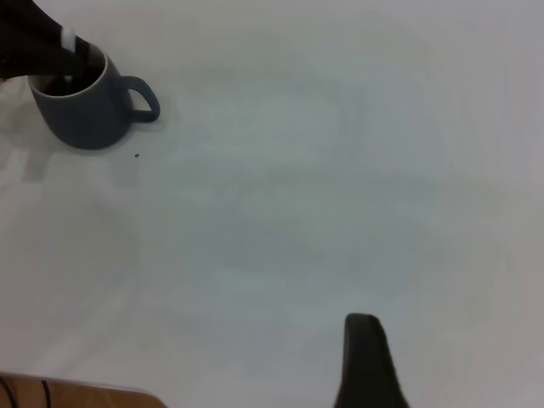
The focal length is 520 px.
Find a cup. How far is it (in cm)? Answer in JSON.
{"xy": [91, 118], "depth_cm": 54.3}
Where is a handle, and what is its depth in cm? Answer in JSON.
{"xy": [137, 84], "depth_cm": 56.2}
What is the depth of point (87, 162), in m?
0.581
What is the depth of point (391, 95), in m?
0.623
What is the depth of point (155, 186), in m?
0.565
